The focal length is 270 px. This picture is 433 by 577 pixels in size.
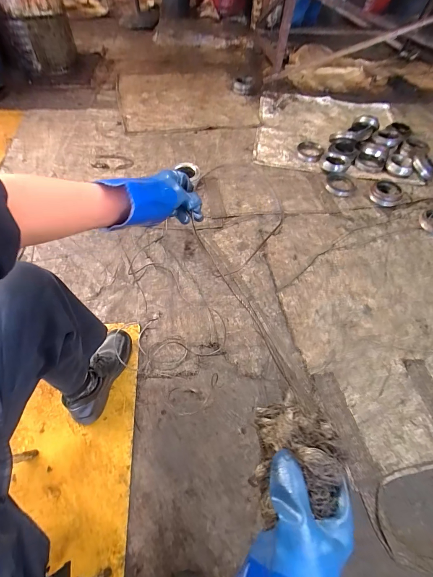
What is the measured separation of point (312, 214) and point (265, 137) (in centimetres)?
61.9

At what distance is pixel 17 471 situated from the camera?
2.221ft

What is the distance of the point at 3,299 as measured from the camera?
0.390 meters

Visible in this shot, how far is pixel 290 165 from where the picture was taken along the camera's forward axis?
57.25 inches

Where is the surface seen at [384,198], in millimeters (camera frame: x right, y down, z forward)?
(825, -444, 1326)

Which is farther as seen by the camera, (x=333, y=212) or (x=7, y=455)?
(x=333, y=212)

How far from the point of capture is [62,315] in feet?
1.537

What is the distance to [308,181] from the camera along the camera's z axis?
1372 millimetres

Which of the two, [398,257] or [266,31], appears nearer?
[398,257]

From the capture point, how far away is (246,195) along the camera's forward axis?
130.0 cm

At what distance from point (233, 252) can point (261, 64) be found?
1.720 metres

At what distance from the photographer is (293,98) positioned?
6.043 feet

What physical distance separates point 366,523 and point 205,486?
0.410 metres

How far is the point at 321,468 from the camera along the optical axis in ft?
0.876

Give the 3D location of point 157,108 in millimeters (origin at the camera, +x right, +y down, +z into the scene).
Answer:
(-372, -1126, 1693)

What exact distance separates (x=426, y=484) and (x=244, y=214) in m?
1.088

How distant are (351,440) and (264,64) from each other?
93.69 inches

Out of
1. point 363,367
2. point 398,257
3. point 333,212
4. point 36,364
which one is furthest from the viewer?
point 333,212

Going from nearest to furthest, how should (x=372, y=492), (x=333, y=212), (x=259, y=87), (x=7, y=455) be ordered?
(x=7, y=455) < (x=372, y=492) < (x=333, y=212) < (x=259, y=87)

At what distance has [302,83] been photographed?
1.951m

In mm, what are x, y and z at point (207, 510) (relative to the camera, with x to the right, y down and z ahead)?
(-21, 547, 667)

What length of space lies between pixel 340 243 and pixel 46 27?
219.5 cm

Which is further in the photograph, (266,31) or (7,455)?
(266,31)
